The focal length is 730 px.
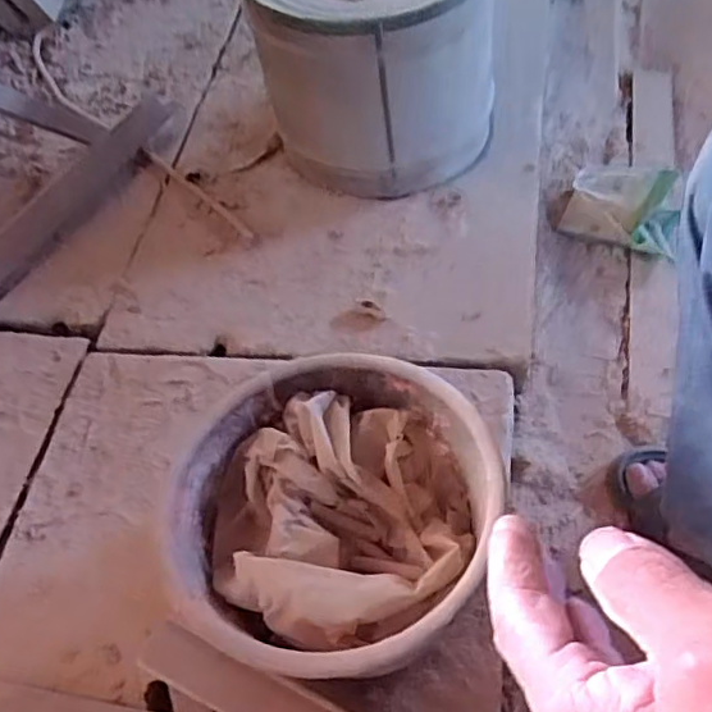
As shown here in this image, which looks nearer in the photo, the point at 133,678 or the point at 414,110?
the point at 133,678

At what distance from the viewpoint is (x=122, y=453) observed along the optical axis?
744 mm

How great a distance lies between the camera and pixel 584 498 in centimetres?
70.6

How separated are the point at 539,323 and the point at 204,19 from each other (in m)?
0.698

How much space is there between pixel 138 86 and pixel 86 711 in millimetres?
853

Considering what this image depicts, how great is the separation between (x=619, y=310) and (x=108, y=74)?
79.2 centimetres

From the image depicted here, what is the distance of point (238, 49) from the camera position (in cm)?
111.9

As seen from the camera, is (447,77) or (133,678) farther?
(447,77)

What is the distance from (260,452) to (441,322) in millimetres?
325

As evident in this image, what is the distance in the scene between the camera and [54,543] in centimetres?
69.9

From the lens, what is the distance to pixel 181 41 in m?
1.128

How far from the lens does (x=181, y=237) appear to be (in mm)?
906

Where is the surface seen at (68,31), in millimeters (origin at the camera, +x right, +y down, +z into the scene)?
(-423, -478, 1185)

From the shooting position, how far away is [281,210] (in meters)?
0.906

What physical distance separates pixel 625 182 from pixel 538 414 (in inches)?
13.02

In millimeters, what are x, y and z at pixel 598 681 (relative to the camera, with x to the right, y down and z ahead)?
(66, 88, 183)

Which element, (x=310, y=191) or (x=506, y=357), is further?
(x=310, y=191)

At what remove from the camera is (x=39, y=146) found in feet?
3.395

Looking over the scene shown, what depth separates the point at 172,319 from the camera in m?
0.838

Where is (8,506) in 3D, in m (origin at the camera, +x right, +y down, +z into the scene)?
(-0.338, 0.151, 0.735)

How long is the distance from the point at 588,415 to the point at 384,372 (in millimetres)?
328

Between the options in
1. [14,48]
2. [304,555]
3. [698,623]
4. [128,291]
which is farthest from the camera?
[14,48]

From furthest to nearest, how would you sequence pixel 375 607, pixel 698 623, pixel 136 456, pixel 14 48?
pixel 14 48 > pixel 136 456 > pixel 375 607 > pixel 698 623
